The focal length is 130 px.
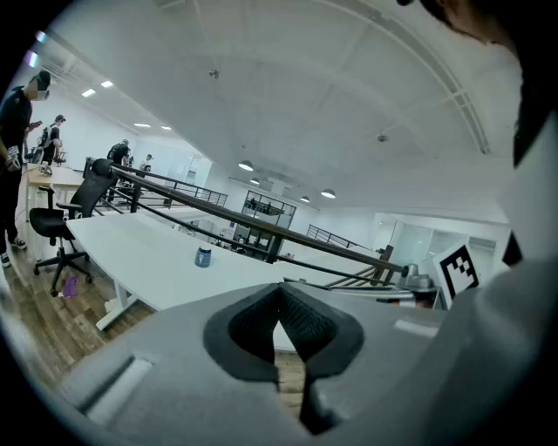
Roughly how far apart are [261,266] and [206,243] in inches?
15.99

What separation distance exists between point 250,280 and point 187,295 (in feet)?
1.033

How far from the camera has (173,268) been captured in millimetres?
447

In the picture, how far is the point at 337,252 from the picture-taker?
40.83 inches

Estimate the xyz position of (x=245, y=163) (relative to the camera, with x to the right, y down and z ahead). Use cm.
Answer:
(-109.0, -186.8, 399.1)

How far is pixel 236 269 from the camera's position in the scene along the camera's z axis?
66.5 centimetres

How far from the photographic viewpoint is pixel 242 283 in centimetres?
56.6

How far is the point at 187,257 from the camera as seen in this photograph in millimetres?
567

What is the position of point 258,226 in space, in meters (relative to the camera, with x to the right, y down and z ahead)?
(-0.149, 0.038, 0.943)

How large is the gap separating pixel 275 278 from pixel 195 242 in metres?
0.550

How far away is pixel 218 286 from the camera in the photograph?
0.481 meters

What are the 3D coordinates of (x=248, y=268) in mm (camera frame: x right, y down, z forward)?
(-175, 279, 728)

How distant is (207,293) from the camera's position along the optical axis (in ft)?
1.364

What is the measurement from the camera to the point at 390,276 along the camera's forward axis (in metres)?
1.174

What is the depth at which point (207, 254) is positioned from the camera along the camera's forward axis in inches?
21.90

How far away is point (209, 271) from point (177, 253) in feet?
0.655
